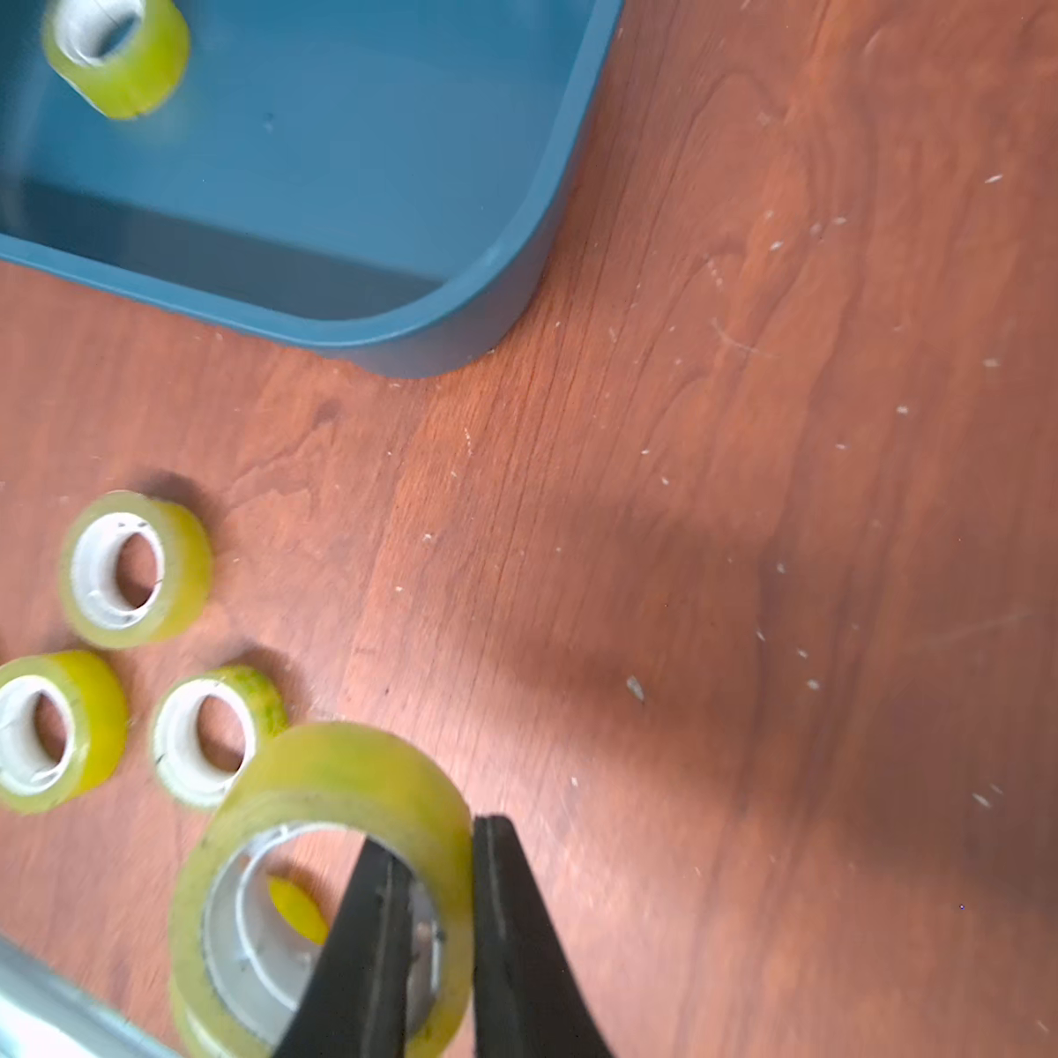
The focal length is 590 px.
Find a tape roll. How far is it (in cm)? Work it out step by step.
Pixel: (115, 46)
Edge pixels: (48, 59), (186, 59)
Apparent span = 186 - 48 = 138 px
Real span ≈ 4.8 cm
Depth = focal length × real span / apparent span = 590 × 4.8 / 138 = 20.5 cm
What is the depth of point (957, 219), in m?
0.16
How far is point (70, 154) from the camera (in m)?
0.23
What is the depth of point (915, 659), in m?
0.16
